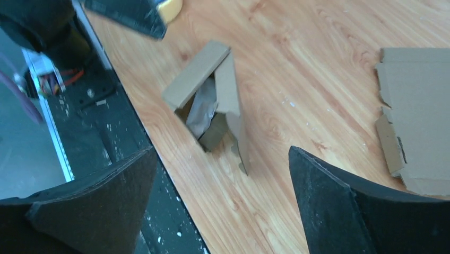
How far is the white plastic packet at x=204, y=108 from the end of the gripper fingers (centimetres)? 13.5 centimeters
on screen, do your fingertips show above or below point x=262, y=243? above
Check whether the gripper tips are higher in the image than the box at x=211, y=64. no
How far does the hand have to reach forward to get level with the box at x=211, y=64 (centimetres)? 10.8 centimeters
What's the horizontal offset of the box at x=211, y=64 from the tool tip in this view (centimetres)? 0.6 centimeters to the left
